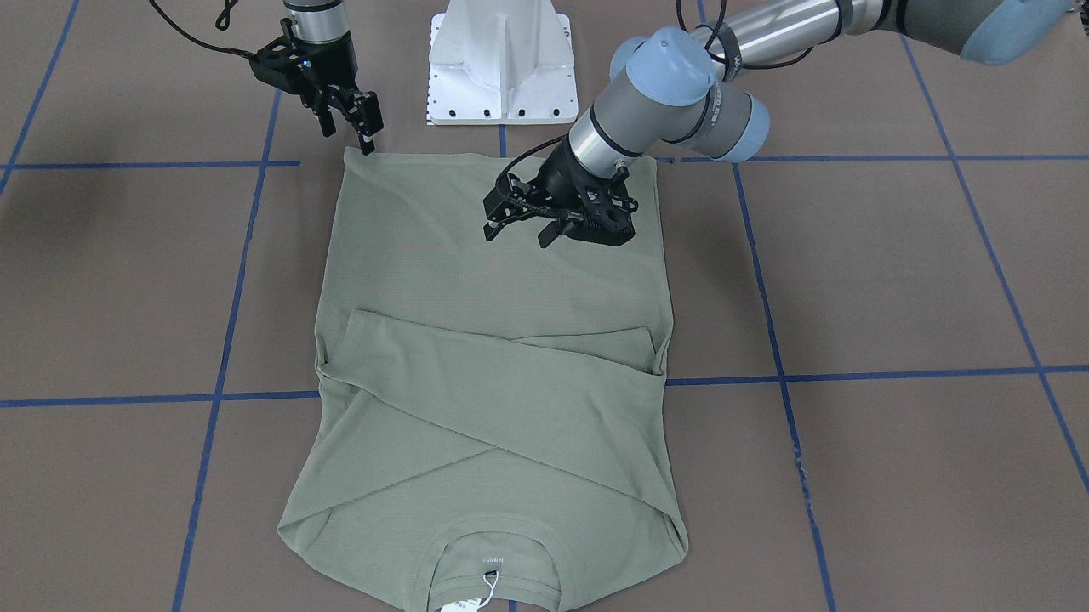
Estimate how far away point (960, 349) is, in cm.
88.7
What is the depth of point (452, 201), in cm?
96.1
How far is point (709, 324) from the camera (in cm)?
88.9
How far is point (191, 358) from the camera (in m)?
0.834
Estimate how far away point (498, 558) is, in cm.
73.8
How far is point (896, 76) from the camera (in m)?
1.127
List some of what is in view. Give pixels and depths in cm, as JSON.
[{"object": "white shirt price tag", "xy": [465, 604], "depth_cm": 71.5}]
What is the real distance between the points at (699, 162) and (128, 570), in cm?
101.0
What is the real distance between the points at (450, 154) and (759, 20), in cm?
51.8
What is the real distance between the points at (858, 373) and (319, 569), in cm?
78.6
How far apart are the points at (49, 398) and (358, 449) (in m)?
0.430
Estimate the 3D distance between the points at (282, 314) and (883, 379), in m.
0.889
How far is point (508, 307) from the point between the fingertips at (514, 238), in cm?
13.9
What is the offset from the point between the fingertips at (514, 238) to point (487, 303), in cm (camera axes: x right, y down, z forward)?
-4.5, 8.5, 10.3
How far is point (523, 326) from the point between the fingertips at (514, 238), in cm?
15.3
